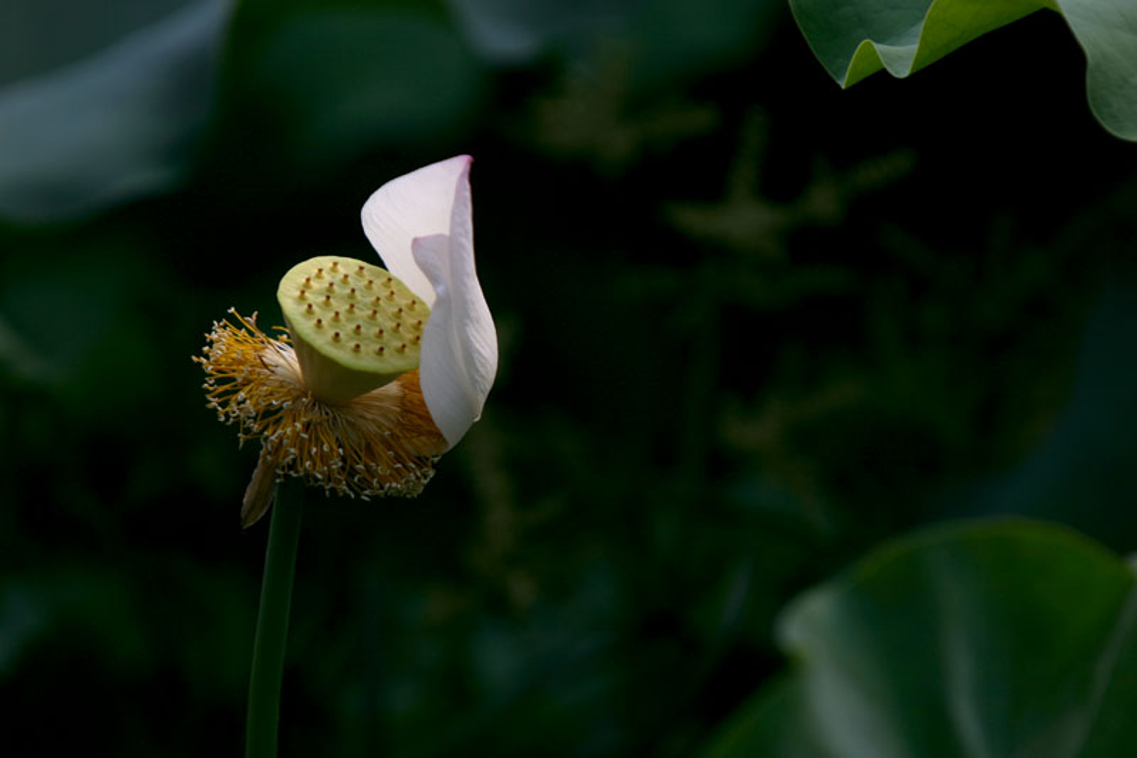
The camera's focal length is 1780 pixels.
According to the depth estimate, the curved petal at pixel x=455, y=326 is 0.486 m from the camera.
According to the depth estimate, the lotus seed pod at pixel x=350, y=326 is 0.512 m from the camera.
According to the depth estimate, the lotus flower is 0.516 m from the camera.
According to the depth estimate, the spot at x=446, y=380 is 0.490 m from the camera.
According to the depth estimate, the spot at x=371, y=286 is 0.533 m from the camera.
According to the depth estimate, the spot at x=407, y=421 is 0.550 m from the camera.
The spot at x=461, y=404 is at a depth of 0.495 m.
